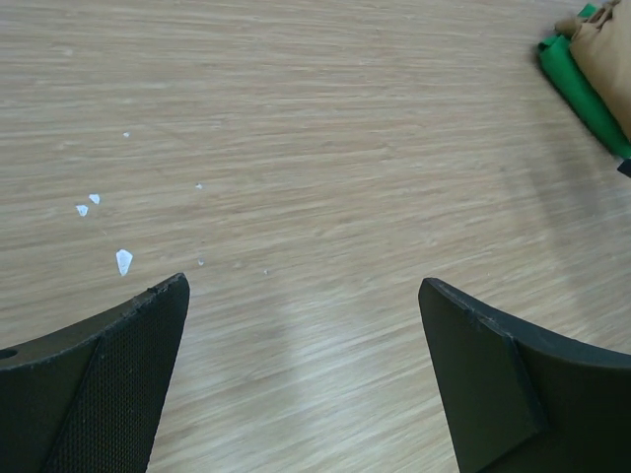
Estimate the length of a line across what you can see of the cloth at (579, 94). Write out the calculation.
Physical size ~ 17.1 cm
Opposite edges: (546, 38), (614, 153)
Size in pixels = sqrt((614 - 546)**2 + (153 - 38)**2) = 134 px
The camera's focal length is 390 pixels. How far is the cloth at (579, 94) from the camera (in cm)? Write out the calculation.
Depth = focal length * physical size / size in pixels = 390 * 17.1 / 134 = 49.8 cm
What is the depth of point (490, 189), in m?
0.387
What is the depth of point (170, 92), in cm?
28.7
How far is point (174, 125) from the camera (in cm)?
28.0
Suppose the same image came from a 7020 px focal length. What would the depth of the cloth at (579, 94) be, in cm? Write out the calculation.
Depth = focal length * physical size / size in pixels = 7020 * 17.1 / 134 = 895.8 cm
